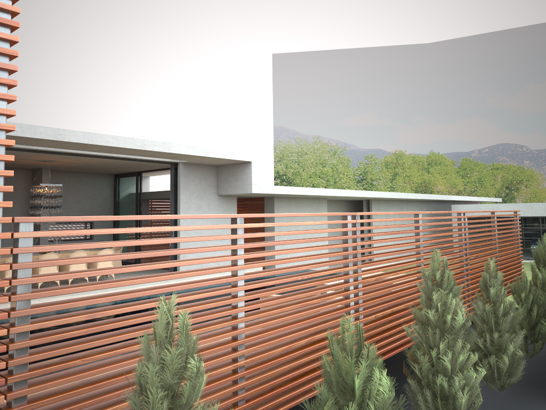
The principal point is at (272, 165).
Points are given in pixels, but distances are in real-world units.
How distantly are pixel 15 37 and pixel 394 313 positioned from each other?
17.0ft

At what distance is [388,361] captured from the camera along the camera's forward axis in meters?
9.29

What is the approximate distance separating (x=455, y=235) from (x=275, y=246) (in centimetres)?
1306

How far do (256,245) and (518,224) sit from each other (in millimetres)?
8865

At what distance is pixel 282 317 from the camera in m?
4.28

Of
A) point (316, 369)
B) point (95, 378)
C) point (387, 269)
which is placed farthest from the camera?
point (387, 269)

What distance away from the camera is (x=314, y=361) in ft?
15.2

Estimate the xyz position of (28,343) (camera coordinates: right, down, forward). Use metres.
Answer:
(-1.36, 0.99, 2.61)

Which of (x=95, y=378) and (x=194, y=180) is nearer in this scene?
(x=95, y=378)

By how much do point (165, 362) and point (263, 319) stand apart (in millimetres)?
2049

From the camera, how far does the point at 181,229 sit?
347 cm

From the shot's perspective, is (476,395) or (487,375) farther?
(487,375)

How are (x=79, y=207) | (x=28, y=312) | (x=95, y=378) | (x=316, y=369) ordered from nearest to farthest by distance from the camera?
(x=28, y=312) → (x=95, y=378) → (x=316, y=369) → (x=79, y=207)

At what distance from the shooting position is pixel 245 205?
708 inches

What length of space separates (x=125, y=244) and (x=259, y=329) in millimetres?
1682

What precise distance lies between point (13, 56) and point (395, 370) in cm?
836

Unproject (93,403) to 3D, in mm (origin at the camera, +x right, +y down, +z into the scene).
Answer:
(-1092, 1447, 2868)

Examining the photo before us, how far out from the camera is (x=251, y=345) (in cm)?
401

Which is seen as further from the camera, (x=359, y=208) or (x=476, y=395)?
(x=359, y=208)

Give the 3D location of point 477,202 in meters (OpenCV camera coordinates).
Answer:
(14.55, 2.64, 33.54)

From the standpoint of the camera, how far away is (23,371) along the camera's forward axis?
262cm

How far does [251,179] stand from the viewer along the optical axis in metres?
13.7

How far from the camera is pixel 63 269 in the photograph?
12.0 m
